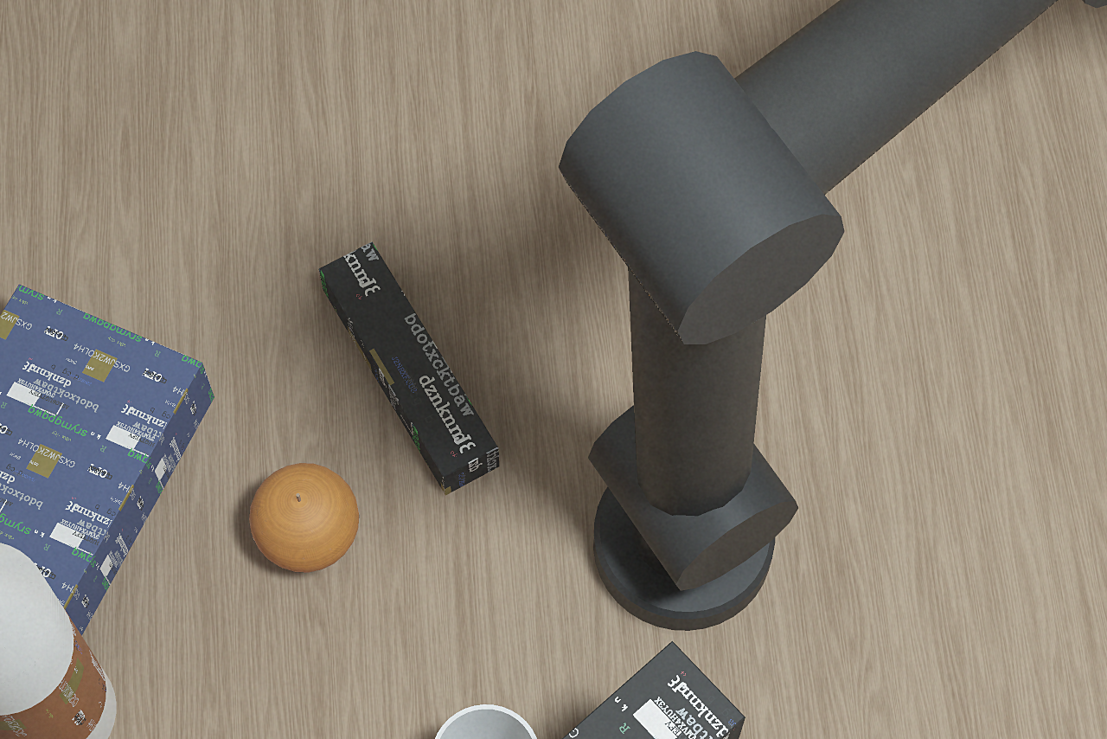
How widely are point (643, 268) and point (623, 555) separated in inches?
20.89

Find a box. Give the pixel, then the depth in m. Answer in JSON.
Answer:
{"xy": [86, 440], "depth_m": 1.587}

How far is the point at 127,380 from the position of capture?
5.266 ft

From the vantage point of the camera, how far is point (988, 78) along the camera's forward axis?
5.843 feet

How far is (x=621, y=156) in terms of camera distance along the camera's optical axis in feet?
3.537

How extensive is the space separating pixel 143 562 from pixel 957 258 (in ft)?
2.117

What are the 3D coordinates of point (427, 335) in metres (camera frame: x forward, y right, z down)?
(1.649, -0.091, -0.025)

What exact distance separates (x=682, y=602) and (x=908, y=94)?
51.0 cm

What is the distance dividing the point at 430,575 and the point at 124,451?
9.13 inches

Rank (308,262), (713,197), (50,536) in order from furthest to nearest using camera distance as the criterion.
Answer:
(308,262), (50,536), (713,197)

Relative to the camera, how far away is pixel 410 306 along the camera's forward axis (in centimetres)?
165.8

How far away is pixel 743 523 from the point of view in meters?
1.449

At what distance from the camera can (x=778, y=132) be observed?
110.2 centimetres

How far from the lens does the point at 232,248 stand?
67.70 inches

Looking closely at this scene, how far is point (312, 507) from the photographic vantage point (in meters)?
1.563

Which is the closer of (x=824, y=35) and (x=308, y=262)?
(x=824, y=35)

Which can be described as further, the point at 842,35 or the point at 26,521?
the point at 26,521

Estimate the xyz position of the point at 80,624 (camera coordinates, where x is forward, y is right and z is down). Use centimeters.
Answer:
(158.5, -33.0, 17.8)
